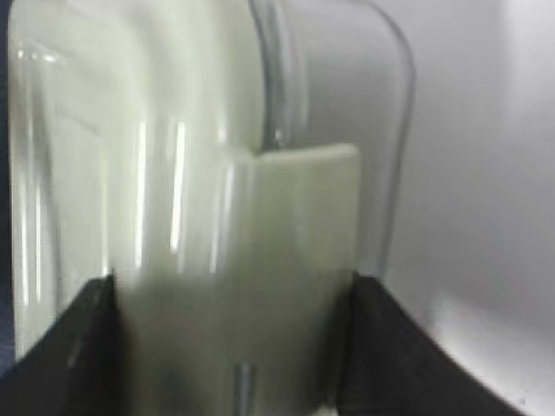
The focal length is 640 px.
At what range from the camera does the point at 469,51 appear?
127mm

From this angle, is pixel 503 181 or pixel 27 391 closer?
pixel 27 391

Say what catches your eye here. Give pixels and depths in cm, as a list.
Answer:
- lunch box (157, 154): 9.4 cm

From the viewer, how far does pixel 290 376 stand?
0.339ft

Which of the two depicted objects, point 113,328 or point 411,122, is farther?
point 411,122

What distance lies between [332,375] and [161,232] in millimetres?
39

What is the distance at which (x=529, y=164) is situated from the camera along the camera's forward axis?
0.394 feet

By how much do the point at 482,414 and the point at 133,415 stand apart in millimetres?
60

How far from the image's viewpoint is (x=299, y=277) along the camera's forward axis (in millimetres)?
99

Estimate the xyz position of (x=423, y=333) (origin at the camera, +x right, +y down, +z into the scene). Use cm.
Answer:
(2.1, 1.8, 9.5)

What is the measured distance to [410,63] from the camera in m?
0.140

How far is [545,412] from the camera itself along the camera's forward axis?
12.3 centimetres

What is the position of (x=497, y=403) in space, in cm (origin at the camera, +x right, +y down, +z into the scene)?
(2.6, 2.3, 8.0)

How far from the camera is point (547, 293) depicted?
12.1 cm

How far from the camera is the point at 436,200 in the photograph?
13.8 cm

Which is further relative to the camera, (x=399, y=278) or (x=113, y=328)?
(x=399, y=278)

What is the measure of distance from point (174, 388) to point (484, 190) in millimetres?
70
